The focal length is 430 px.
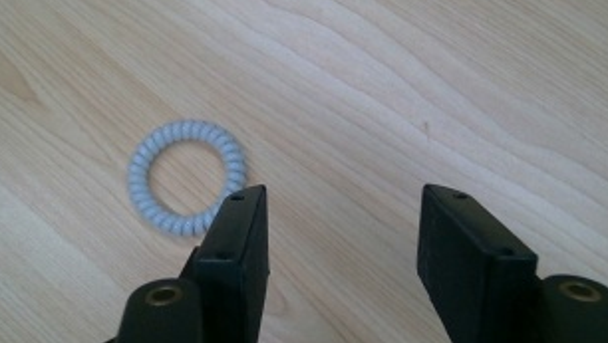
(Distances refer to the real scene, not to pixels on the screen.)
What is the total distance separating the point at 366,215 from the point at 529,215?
0.233ft

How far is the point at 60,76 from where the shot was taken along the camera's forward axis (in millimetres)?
208

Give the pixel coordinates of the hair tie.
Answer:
(187, 177)

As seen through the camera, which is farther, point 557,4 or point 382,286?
point 557,4

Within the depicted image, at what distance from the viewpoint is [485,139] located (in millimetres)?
194

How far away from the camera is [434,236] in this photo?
0.09 m

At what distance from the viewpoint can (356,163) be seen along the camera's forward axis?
194 mm

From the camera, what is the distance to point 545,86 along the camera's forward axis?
198 millimetres

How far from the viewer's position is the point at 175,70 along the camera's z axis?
20.7cm

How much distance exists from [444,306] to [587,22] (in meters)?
0.18

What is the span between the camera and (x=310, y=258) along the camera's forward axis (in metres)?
0.19

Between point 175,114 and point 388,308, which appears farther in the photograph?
point 175,114

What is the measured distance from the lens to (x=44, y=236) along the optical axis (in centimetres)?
19.2

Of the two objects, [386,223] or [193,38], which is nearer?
[386,223]

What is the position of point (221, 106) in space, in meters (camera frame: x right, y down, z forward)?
(-0.038, -0.030, 0.202)

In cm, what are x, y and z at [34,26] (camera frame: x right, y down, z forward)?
(-13.2, -7.1, 21.5)

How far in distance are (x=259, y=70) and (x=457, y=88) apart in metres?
0.09
